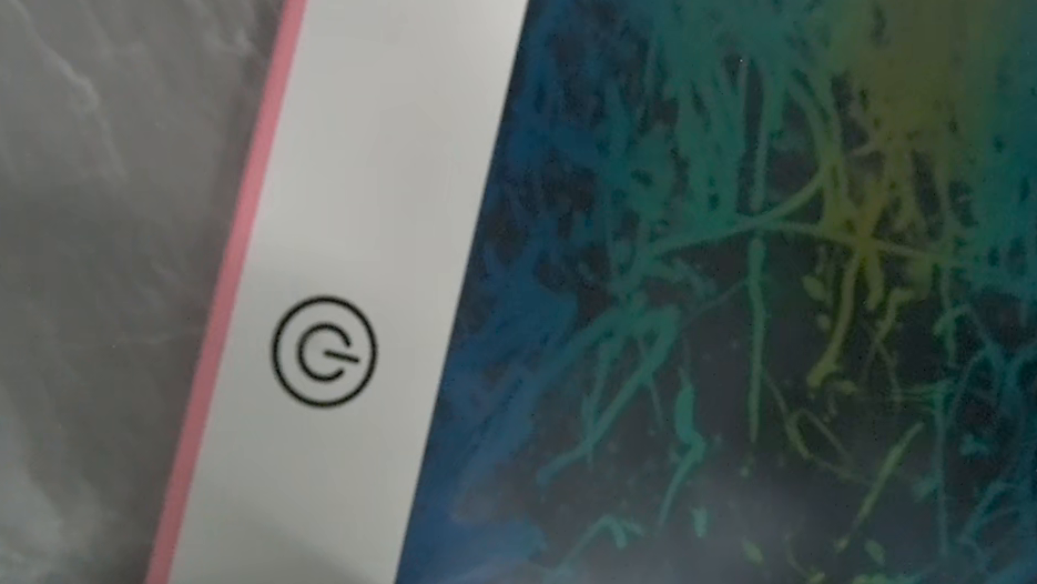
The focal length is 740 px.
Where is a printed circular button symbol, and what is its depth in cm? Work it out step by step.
Location: (326, 338)
Edges: (272, 351), (375, 351)
Span in the image = 375 − 272 = 103 px
Actual span ≈ 1.2 cm
Distance from the camera = focal length × actual span / span in the image = 740 × 1.2 / 103 = 8.6 cm
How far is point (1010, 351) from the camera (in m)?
0.126
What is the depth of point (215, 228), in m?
0.091
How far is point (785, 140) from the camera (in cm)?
11.0
